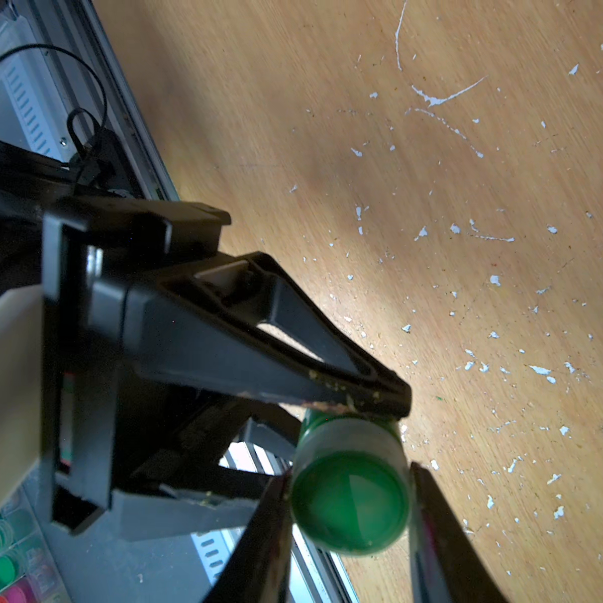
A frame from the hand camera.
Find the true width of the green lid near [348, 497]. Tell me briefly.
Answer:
A grasp on the green lid near [348, 497] requires a jaw opening of about 0.029 meters.
